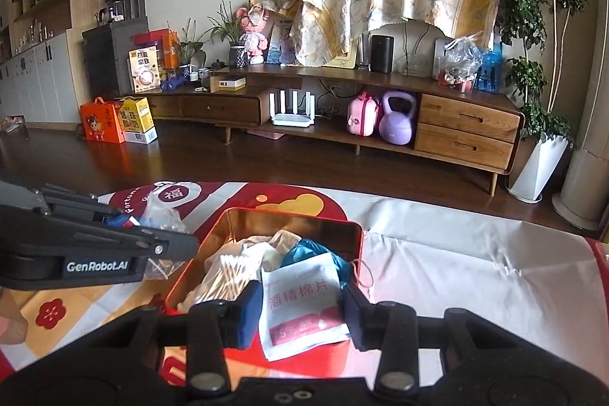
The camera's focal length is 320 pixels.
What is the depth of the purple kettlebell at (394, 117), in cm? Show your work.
True span ≈ 13.9 cm
Opposite edges: (383, 115), (412, 120)
Span in pixels = √((412 − 383)² + (120 − 115)²) = 29 px
Depth = focal length × true span / span in pixels = 320 × 13.9 / 29 = 153.4 cm
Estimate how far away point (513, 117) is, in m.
1.195
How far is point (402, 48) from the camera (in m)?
1.539
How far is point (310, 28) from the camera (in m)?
1.523
